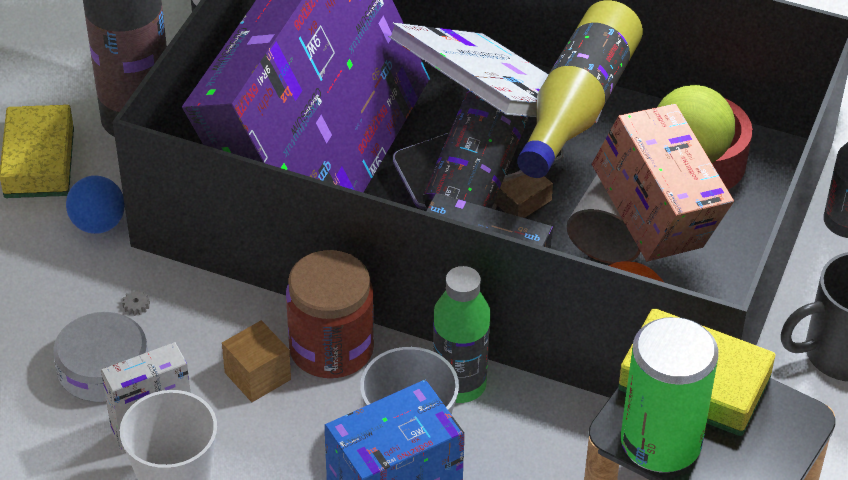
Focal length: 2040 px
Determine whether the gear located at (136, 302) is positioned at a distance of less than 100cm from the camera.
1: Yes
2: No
2: No
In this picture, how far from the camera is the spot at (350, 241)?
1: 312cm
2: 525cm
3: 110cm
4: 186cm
4: 186cm
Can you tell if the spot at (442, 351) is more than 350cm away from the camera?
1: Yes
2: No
2: No
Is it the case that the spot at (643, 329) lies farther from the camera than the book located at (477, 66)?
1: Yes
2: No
2: No
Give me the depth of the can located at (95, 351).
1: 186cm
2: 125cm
1: 186cm
